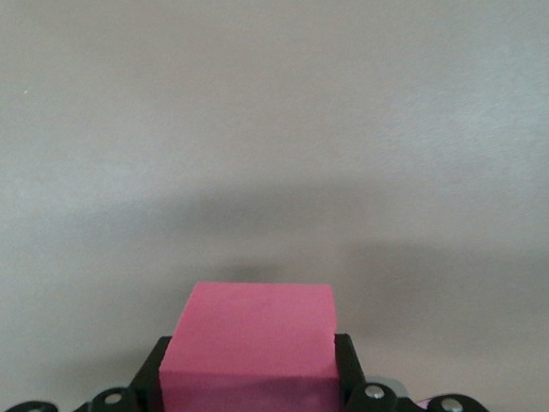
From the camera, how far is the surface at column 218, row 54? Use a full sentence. The distance between the lens and the surface at column 218, row 54 is 0.276 m.
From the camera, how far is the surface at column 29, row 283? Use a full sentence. The distance between the lens and the surface at column 29, row 283 is 0.325 m.
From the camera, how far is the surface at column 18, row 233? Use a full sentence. The distance between the lens and the surface at column 18, row 233 is 0.323 m.
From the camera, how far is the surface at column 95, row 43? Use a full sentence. The distance between the lens and the surface at column 95, row 43 is 0.294 m.
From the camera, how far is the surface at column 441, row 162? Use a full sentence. The distance between the lens and the surface at column 441, row 162 is 0.254 m.
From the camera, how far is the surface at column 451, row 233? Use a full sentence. The distance between the lens and the surface at column 451, row 233 is 0.257 m.
